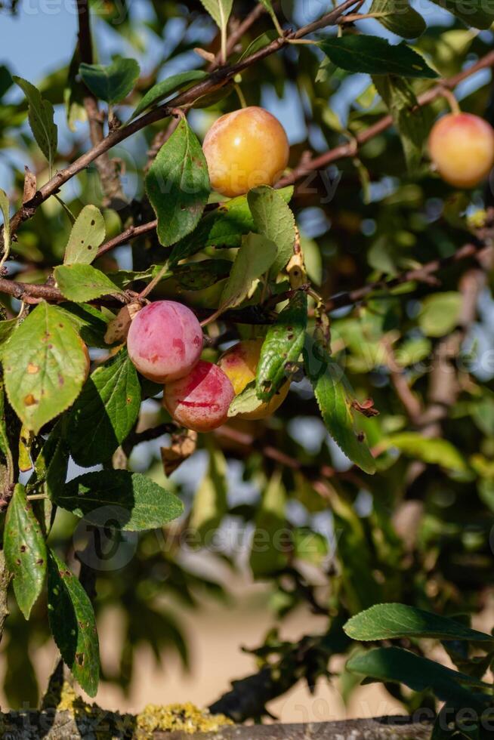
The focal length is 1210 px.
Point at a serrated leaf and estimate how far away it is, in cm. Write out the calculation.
Pixel: (73, 625)
Endpoints: (50, 550), (93, 695)
Size in the image = sqrt((93 - 50)**2 + (695 - 550)**2) = 151 px
Actual size ~ 5.2 cm
Distance from the camera = focal length * actual size / size in the image = 1210 * 5.2 / 151 = 41.7 cm
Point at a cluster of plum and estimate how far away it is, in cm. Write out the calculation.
Pixel: (186, 368)
Endpoints: (133, 320), (263, 417)
Size in the image = sqrt((263 - 133)**2 + (417 - 320)**2) = 162 px
Actual size ~ 5.7 cm
Distance from the camera = focal length * actual size / size in the image = 1210 * 5.7 / 162 = 42.6 cm
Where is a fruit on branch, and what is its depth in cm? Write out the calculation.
Pixel: (245, 151)
Endpoints: (214, 188), (274, 117)
Size in the image = sqrt((274 - 214)**2 + (188 - 117)**2) = 93 px
Actual size ~ 3.7 cm
Distance from the camera = focal length * actual size / size in the image = 1210 * 3.7 / 93 = 48.1 cm
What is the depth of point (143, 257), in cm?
55.8
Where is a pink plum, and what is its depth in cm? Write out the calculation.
Pixel: (165, 340)
Endpoints: (159, 382), (170, 300)
Size in the image = sqrt((170 - 159)**2 + (382 - 300)**2) = 83 px
Actual size ~ 2.8 cm
Distance from the camera = focal length * actual size / size in the image = 1210 * 2.8 / 83 = 40.8 cm
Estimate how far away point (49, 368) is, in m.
0.387
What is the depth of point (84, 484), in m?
0.430
